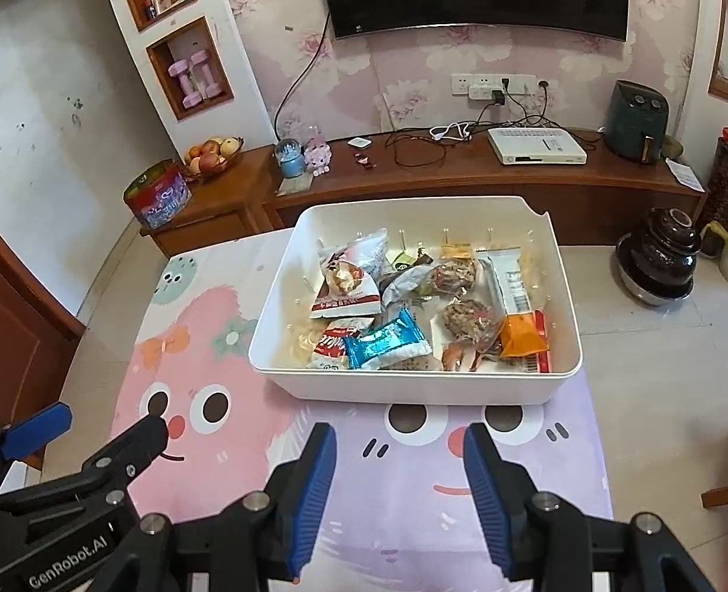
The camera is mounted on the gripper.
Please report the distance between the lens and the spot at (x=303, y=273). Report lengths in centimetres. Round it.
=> 46 centimetres.
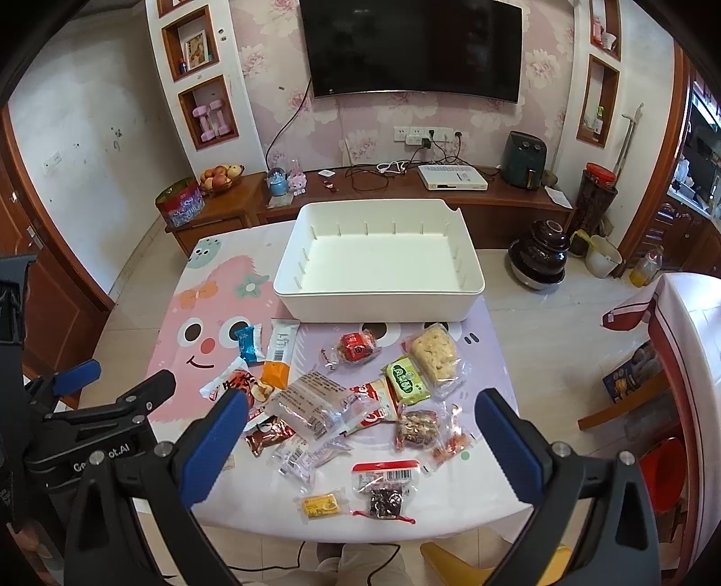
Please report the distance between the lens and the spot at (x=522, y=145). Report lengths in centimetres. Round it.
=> 107 centimetres.
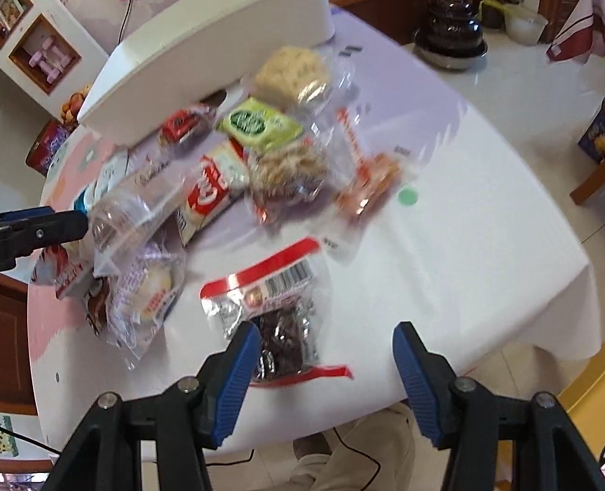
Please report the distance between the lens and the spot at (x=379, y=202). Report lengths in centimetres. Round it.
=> 18 centimetres.
